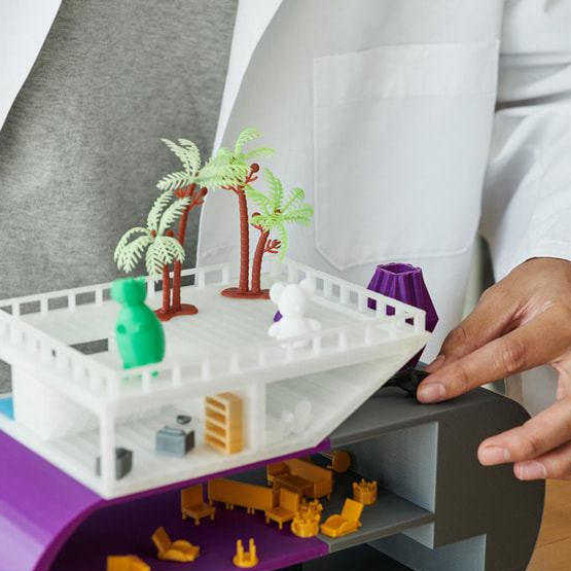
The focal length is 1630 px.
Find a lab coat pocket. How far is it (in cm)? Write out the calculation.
Position in the image: (401, 150)
Edges: (366, 261), (434, 45)
Apparent span = √((434 - 366)² + (261 - 45)²) = 226 px
Actual span ≈ 16.1 cm
Depth = focal length · actual span / apparent span = 1630 · 16.1 / 226 = 116.1 cm
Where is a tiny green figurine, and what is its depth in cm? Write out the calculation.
Position in the image: (137, 324)
Edges: (126, 278), (145, 363)
Apparent span = √((145 - 126)² + (363 - 278)²) = 87 px
Actual span ≈ 4.3 cm
Depth = focal length · actual span / apparent span = 1630 · 4.3 / 87 = 80.6 cm
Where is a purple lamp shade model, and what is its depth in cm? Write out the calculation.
Position in the image: (404, 292)
Edges: (387, 263), (429, 331)
Apparent span = √((429 - 387)² + (331 - 263)²) = 80 px
Actual span ≈ 4.4 cm
Depth = focal length · actual span / apparent span = 1630 · 4.4 / 80 = 89.7 cm
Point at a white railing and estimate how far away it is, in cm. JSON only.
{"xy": [199, 364], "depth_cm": 79.2}
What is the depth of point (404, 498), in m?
0.903
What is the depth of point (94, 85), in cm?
104.4
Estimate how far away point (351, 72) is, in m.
1.122
